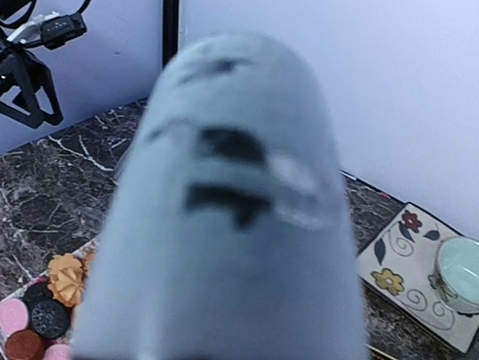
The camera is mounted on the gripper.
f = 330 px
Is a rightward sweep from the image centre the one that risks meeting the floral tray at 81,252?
no

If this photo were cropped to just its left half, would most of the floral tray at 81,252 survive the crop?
yes

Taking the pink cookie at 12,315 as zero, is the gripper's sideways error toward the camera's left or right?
right

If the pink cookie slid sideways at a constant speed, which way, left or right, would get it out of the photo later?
right

